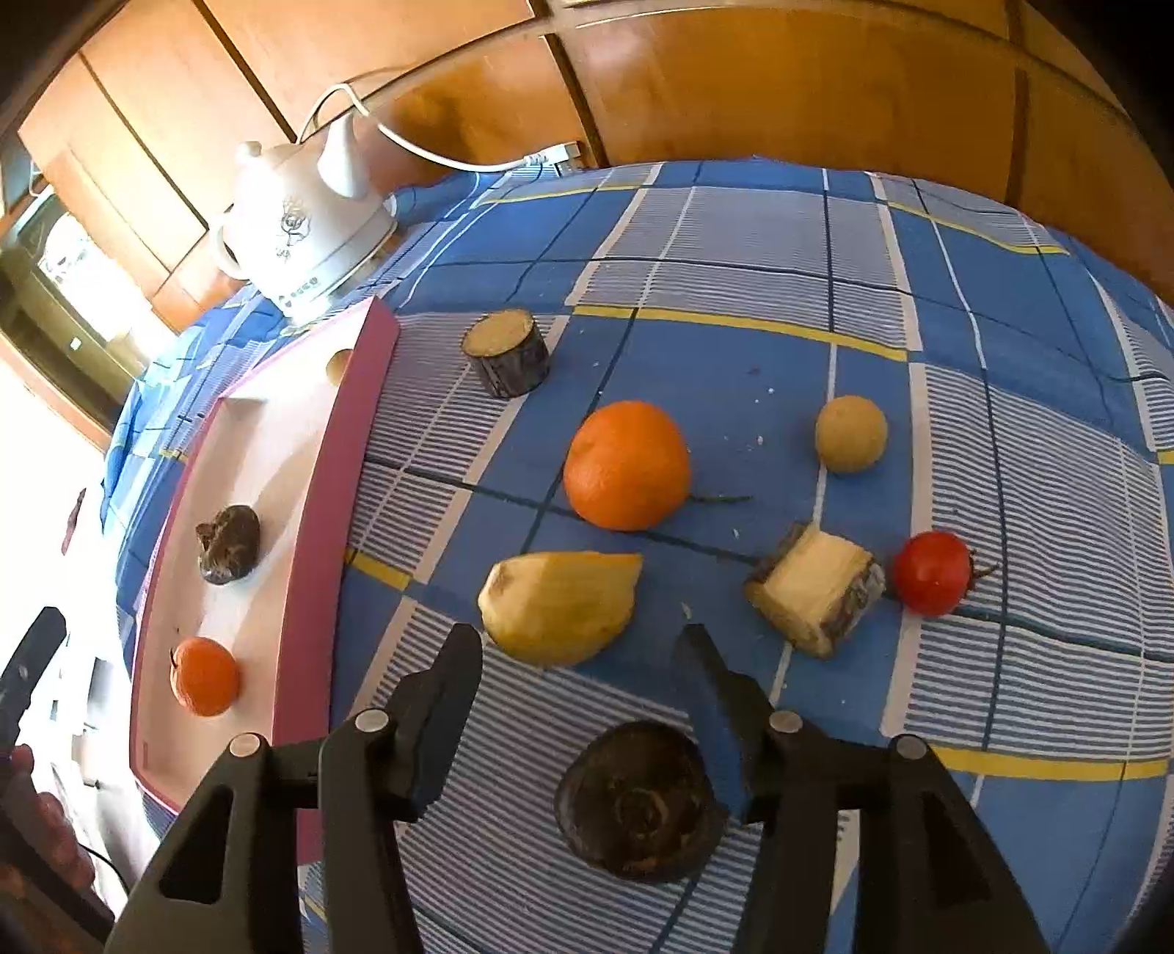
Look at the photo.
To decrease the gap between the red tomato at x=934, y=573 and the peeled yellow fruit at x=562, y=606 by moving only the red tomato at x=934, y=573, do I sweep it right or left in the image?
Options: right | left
left
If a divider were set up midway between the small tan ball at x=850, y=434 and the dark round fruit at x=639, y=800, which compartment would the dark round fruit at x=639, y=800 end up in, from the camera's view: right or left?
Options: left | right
left
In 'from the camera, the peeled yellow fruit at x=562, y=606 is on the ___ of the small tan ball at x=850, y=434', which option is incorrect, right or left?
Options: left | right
right
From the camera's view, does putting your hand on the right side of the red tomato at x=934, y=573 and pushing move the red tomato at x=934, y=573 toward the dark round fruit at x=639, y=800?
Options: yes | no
yes
